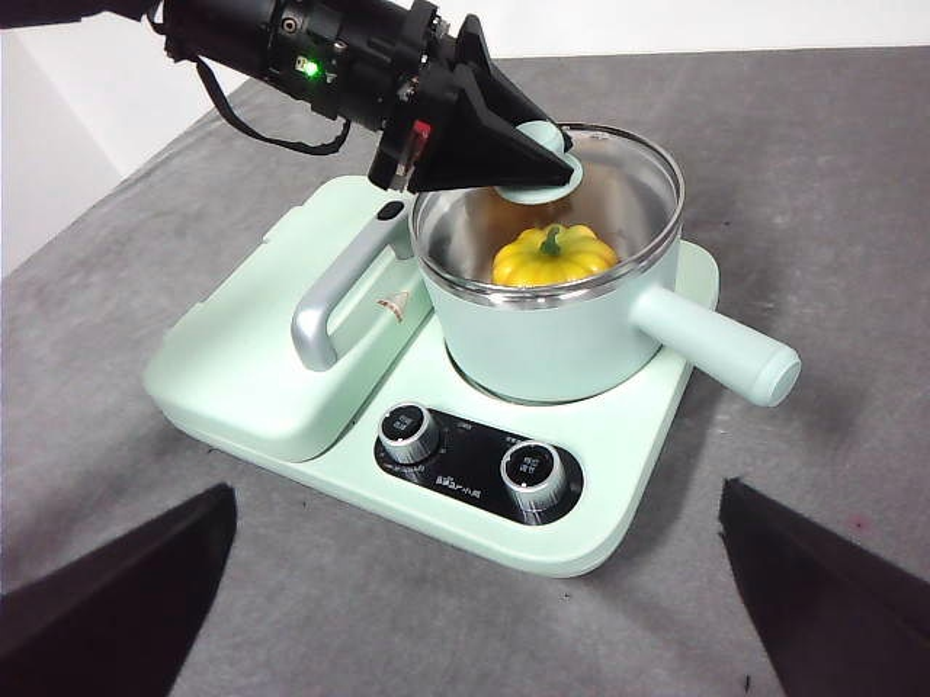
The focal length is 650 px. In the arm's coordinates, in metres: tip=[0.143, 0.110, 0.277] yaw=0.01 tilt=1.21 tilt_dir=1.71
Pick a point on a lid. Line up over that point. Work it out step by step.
Lid: at (619, 182)
Where the gripper would land: below the picture
Error right in the picture: about 0.050 m
Error up in the picture: about 0.279 m
Picture right, in the arm's axes = (cos(yaw), sin(yaw)) = (cos(0.01), sin(0.01)) = (1.000, 0.010)
Picture up, in the arm's axes = (-sin(yaw), cos(yaw)) = (-0.010, 1.000)
Move = error right * picture right + error up * picture up = 0.050 * (1.000, 0.010) + 0.279 * (-0.010, 1.000) = (0.047, 0.280) m
Target = tip + move = (0.143, 0.110) + (0.047, 0.280) = (0.190, 0.390) m
Distance to move = sqrt(0.047^2 + 0.280^2) = 0.284 m
Already lined up (within 0.02 m)? 0.284 >= 0.02, so no
